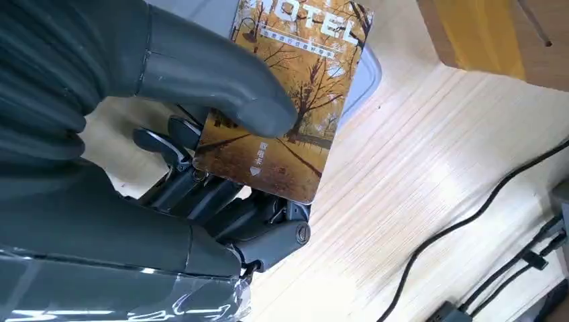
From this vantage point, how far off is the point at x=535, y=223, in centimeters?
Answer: about 36.2 cm
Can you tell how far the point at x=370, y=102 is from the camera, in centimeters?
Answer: about 20.9 cm
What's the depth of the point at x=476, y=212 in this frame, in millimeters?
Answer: about 305 mm
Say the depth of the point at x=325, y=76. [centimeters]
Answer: about 12.4 cm
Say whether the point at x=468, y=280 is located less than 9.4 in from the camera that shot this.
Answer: no
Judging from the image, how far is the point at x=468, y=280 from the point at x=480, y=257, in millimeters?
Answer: about 38 mm
